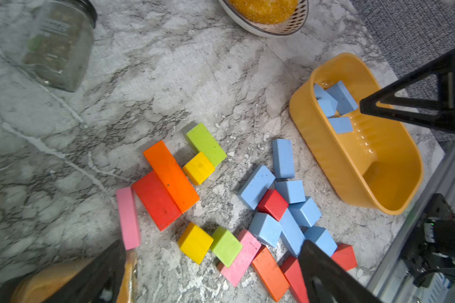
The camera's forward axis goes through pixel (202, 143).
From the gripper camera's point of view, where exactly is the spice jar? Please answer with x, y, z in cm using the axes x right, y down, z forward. (-16.1, -9.2, 18.5)
